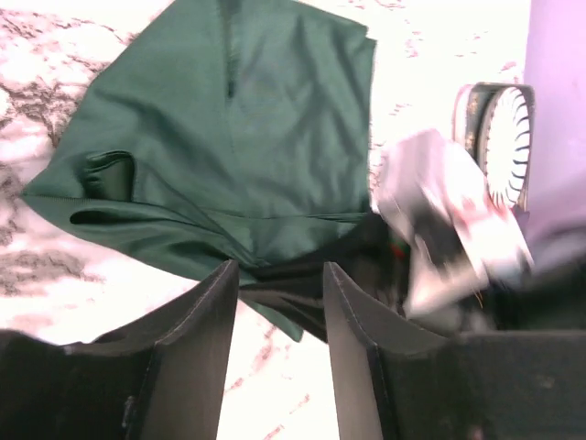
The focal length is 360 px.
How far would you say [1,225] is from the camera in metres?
0.174

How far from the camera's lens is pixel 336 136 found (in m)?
0.331

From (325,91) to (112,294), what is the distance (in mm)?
231

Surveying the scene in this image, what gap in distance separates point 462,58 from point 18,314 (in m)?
0.547

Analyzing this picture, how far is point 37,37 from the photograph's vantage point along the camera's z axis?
173 millimetres

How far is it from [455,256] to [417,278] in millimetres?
25

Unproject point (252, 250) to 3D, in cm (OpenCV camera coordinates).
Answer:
(-3.4, 2.1, 28.1)

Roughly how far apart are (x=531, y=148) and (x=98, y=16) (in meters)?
0.724

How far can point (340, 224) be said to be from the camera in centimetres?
34.5

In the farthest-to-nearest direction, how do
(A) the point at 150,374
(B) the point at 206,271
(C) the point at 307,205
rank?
(C) the point at 307,205 > (B) the point at 206,271 > (A) the point at 150,374

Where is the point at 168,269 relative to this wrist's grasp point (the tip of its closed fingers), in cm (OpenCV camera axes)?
(-7.7, 1.1, 8.6)

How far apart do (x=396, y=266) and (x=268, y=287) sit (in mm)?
94

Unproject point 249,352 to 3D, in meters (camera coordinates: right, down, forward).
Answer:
(-0.038, 0.105, 0.295)

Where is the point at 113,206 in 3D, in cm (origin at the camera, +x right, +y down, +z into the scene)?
(-10.3, -1.0, 20.2)

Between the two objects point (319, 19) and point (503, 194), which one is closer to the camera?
point (319, 19)

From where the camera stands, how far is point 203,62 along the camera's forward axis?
232 millimetres

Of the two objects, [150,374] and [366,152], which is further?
[366,152]

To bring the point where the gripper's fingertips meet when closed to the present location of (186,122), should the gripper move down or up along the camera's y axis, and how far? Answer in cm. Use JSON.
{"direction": "up", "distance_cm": 8.4}

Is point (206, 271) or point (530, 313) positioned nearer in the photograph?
point (530, 313)

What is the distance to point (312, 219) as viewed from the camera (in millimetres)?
323

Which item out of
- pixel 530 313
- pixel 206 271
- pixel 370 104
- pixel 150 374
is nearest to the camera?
pixel 150 374

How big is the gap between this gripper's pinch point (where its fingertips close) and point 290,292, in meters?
0.081

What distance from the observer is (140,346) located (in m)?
0.066

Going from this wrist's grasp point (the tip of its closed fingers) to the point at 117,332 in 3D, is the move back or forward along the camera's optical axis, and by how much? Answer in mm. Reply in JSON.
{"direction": "back", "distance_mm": 70}

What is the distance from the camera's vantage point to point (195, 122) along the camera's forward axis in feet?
0.769

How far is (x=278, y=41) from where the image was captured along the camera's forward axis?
0.271m

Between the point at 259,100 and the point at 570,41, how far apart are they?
674 millimetres
